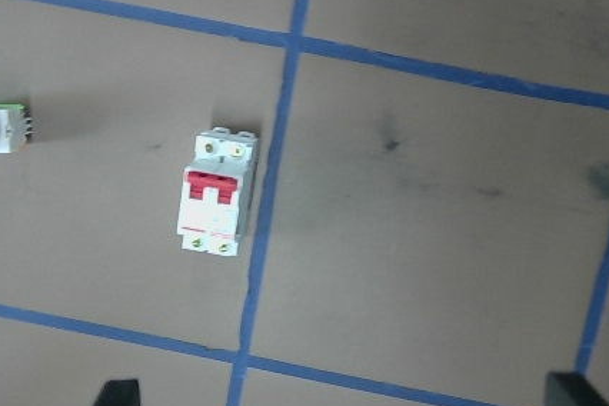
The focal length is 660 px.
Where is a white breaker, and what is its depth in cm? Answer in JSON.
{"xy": [216, 195], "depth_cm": 41.0}
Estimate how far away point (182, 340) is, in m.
0.496
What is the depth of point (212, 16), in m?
0.456
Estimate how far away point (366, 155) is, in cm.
46.4
